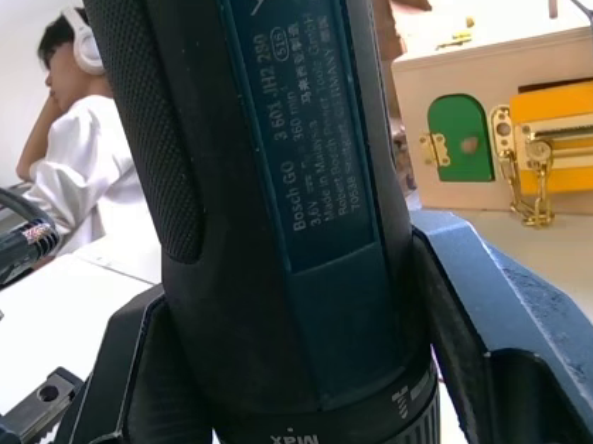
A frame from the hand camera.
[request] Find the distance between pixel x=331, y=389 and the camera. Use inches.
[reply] 2.9 inches
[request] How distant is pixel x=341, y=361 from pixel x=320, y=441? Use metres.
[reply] 0.013 metres
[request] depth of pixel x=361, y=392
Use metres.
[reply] 0.075 metres
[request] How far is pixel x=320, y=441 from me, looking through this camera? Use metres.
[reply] 0.075 metres
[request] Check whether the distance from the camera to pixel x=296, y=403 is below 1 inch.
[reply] no
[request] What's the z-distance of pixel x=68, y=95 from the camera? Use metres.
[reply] 1.126 metres
